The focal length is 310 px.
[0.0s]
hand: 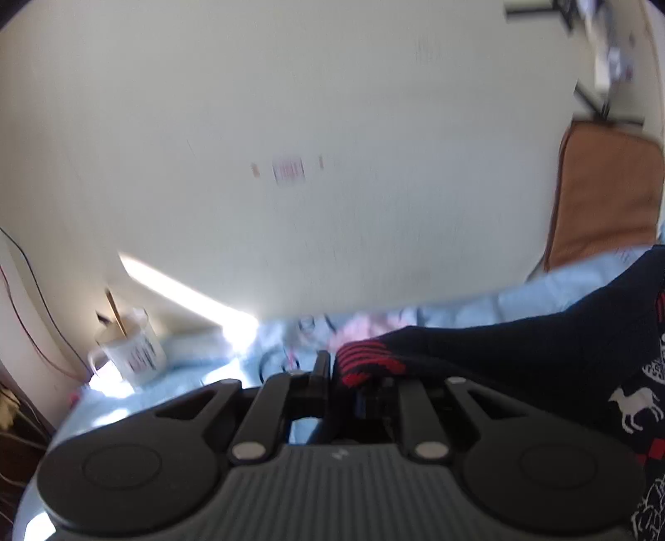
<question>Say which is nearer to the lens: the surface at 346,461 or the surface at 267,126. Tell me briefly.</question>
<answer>The surface at 346,461 is closer to the camera.</answer>
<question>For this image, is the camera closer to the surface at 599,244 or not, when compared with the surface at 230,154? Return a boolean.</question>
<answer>false</answer>
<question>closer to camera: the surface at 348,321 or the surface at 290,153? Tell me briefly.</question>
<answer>Looks like the surface at 290,153.</answer>
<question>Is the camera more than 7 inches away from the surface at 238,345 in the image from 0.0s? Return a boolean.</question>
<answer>true</answer>
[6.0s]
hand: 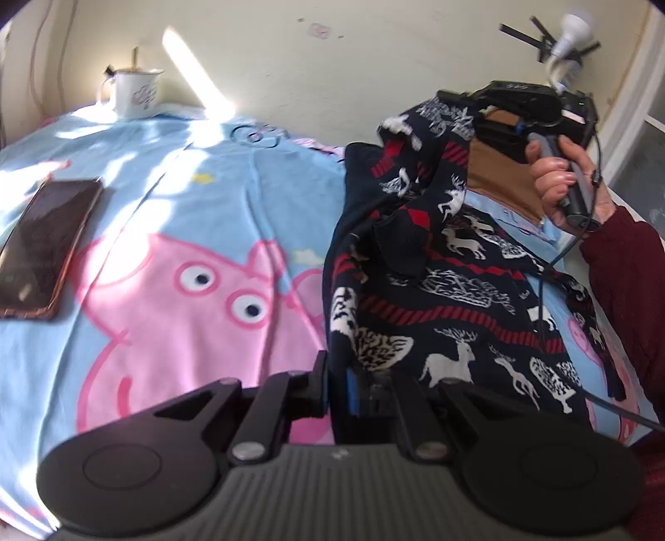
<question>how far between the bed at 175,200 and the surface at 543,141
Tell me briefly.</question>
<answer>I'd say 15.7 inches.</answer>
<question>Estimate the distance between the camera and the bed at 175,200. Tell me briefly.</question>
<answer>Its depth is about 10.4 inches.</answer>
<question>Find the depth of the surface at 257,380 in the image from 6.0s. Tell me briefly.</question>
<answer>Its depth is about 6.9 inches.</answer>
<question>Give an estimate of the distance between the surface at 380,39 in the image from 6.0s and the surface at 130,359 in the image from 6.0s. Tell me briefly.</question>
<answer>That's roughly 23.0 inches.</answer>
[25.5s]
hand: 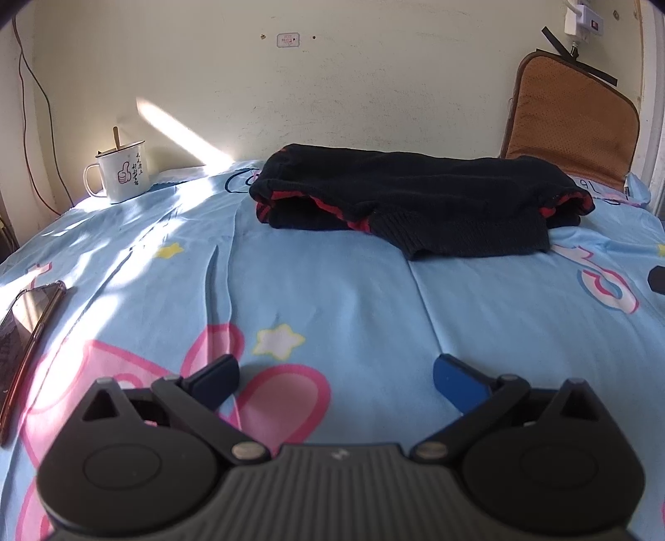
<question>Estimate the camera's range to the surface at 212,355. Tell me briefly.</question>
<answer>I'd say 6.2 inches.</answer>
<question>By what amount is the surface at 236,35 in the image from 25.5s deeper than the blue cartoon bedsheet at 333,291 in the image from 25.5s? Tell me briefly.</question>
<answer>Estimated 5.3 inches.</answer>
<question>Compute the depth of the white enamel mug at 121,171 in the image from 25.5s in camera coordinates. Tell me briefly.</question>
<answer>Looks like 14.5 inches.</answer>
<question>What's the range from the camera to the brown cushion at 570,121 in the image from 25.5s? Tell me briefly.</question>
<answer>Maybe 15.0 inches.</answer>
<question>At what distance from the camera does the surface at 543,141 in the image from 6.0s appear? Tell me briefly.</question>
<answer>Estimated at 10.6 inches.</answer>
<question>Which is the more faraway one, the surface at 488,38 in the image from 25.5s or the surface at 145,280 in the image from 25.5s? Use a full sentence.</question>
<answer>My answer is the surface at 488,38 in the image from 25.5s.</answer>
